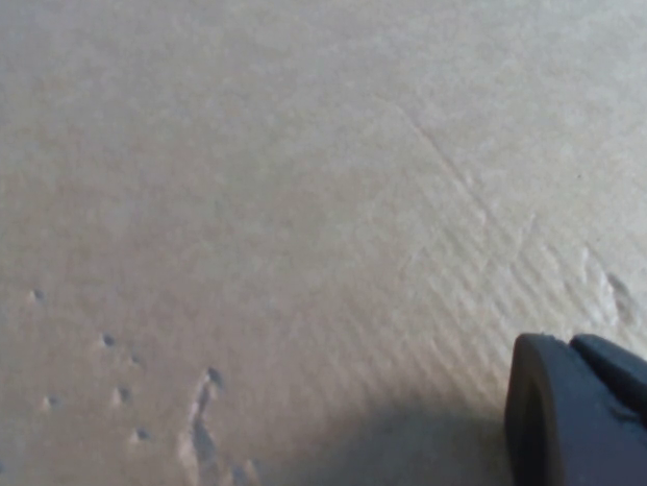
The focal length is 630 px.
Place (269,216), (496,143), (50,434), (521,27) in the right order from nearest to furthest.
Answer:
1. (50,434)
2. (269,216)
3. (496,143)
4. (521,27)

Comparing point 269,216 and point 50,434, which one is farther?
point 269,216

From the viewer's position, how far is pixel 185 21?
169 millimetres

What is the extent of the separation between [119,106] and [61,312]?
0.054m

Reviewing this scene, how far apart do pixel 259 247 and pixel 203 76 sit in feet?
0.168

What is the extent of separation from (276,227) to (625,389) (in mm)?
76

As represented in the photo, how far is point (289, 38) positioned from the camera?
0.171m

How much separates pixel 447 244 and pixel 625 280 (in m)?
0.042

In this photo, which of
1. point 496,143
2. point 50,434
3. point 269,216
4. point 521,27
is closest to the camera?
point 50,434

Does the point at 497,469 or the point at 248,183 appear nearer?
the point at 497,469

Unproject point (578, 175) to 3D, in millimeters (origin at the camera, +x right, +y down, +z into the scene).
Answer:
(64, -17, 161)

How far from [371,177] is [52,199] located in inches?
2.81

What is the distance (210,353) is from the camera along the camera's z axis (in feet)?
0.404

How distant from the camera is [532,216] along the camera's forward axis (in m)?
0.152

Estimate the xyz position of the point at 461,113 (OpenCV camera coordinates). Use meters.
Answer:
(0.036, -0.034, 0.166)

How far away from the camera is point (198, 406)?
11.8 cm

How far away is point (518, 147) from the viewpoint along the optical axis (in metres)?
0.163

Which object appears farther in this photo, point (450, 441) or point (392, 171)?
point (392, 171)

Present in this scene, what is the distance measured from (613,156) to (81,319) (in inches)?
5.29

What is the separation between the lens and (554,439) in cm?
8.1

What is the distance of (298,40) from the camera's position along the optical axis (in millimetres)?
171

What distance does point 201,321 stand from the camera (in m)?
0.126

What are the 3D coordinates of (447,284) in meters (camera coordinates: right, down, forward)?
(0.027, 0.009, 0.139)
